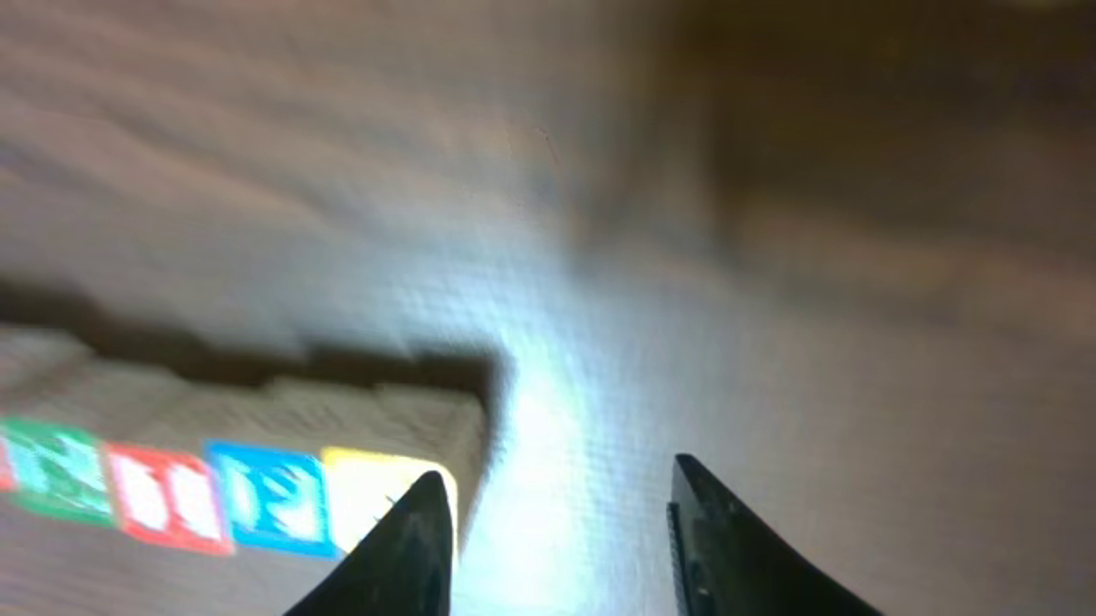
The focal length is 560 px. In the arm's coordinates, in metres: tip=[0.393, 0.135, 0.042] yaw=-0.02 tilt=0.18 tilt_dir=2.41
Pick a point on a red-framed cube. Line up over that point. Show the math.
Red-framed cube: at (165, 490)
Going straight down, the gripper lands at: (569, 380)
Gap right in the image ≈ -0.098 m
Gap up in the image ≈ -0.024 m
Image right, in the arm's axes = (cos(yaw), sin(yaw)) = (cos(-0.02), sin(-0.02)) = (1.000, -0.020)
Image up, in the arm's axes = (-sin(yaw), cos(yaw)) = (0.020, 1.000)
Move = gap right × image right + gap up × image up = -0.098 × (1.000, -0.020) + (-0.024) × (0.020, 1.000) = (-0.098, -0.022) m
Goal = tip + move = (0.393, 0.135) + (-0.098, -0.022) = (0.295, 0.113) m
Length of the move = √((-0.098)² + (-0.022)²) = 0.100 m
Lined up before the move (within 0.02 m)? 0.100 ≥ 0.02, so no
